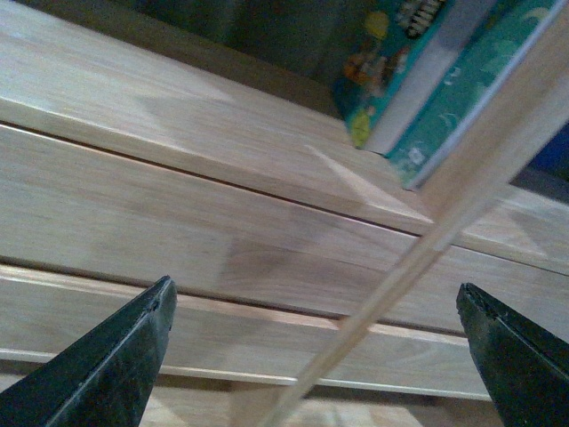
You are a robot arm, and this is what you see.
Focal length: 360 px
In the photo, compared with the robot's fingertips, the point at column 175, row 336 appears lower.
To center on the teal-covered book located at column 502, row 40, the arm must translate right.
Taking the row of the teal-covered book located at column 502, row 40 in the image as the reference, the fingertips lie below it.
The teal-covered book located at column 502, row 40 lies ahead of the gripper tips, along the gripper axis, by 0.24 m.
